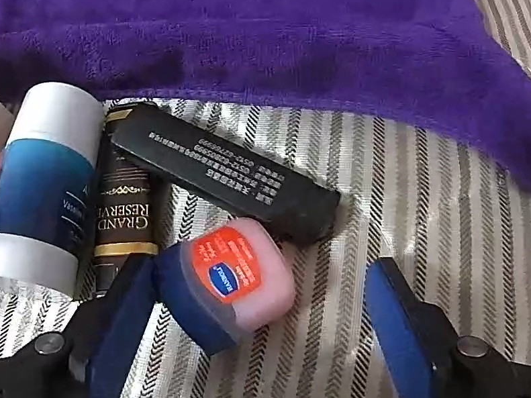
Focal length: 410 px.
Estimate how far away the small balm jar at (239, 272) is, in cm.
11.9
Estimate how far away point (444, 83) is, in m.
0.128
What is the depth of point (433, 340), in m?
0.075
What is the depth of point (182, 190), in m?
0.148
